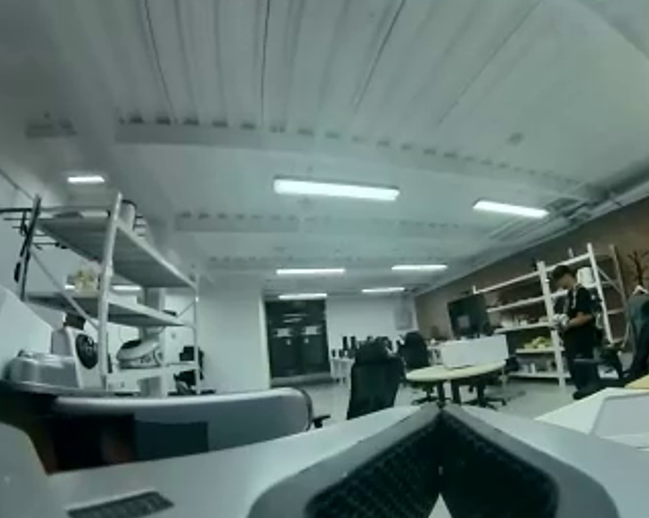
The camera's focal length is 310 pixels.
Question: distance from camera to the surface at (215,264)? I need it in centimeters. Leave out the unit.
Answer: 633.5

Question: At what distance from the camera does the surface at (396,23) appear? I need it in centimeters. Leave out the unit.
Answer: 158.5

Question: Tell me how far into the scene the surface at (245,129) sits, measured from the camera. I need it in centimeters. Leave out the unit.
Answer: 265.2

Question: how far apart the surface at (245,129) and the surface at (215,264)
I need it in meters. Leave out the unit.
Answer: 4.118

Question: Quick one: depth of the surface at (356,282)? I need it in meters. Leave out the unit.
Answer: 6.513

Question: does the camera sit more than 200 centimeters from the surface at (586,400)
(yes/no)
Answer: No.

